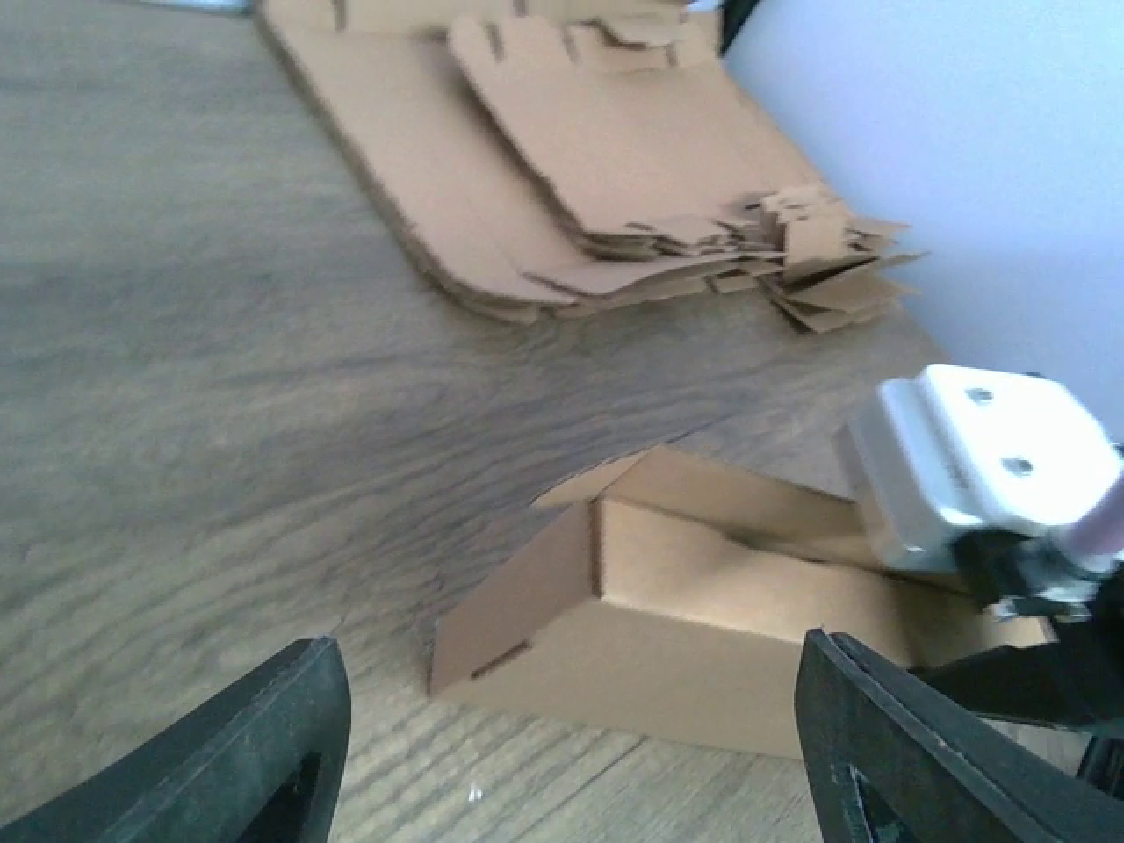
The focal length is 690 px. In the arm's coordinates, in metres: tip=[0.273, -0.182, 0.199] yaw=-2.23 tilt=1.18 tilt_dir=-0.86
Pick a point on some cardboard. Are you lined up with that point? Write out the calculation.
Cardboard: pixel (641, 622)
Where the gripper would land if it went straight down: below the image
Gap right in the image ≈ 0.053 m
Gap up in the image ≈ 0.045 m
Image right, in the arm's axes = (cos(yaw), sin(yaw)) = (cos(-2.23), sin(-2.23)) = (-0.612, -0.790)
Image up, in the arm's axes = (-sin(yaw), cos(yaw)) = (0.790, -0.612)
Move = gap right × image right + gap up × image up = 0.053 × (-0.612, -0.790) + 0.045 × (0.790, -0.612) = (0.003, -0.069) m
New position = tip + move = (0.273, -0.182) + (0.003, -0.069) = (0.276, -0.251) m
Length of the move = √(0.003² + (-0.069)²) = 0.069 m
Lined up (within 0.02 m)? 0.069 ≥ 0.02, so no
